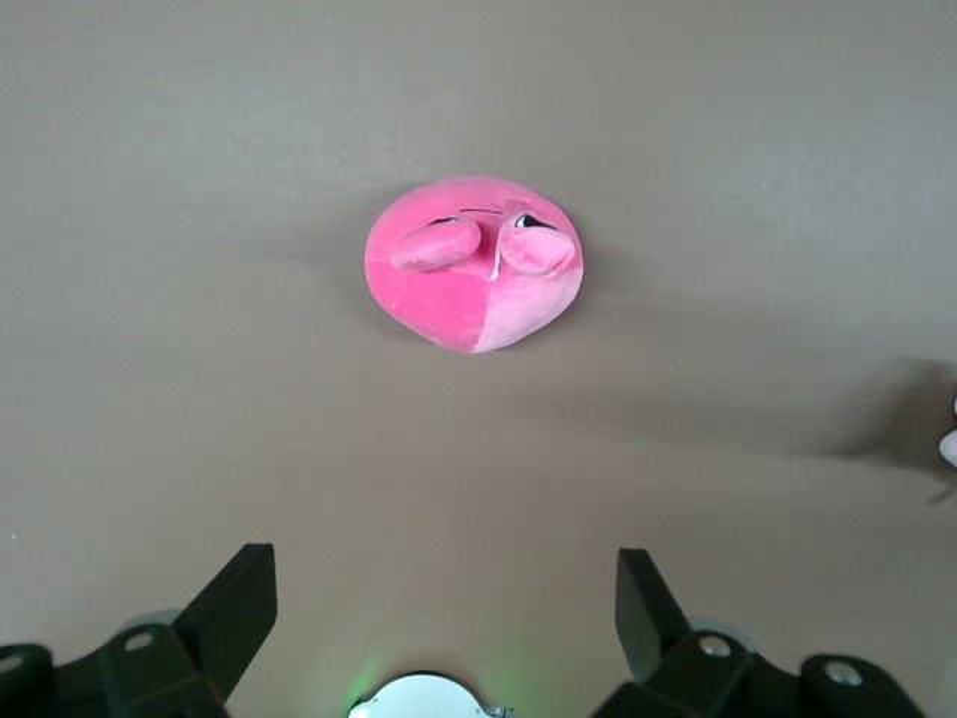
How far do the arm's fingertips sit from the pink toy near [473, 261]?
29.3 cm
